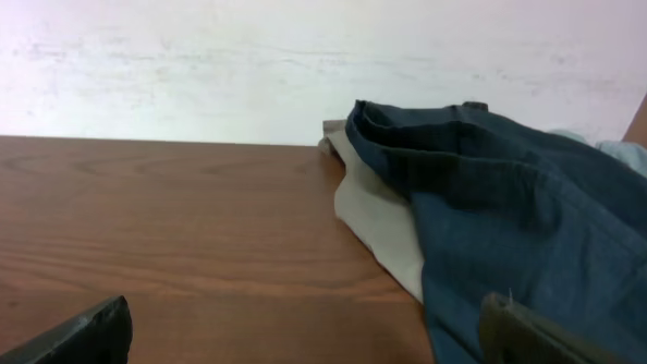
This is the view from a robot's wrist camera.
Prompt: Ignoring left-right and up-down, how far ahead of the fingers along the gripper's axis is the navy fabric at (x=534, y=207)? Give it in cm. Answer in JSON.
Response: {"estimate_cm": 14.1}

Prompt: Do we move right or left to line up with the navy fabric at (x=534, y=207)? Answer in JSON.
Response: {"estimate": "right"}

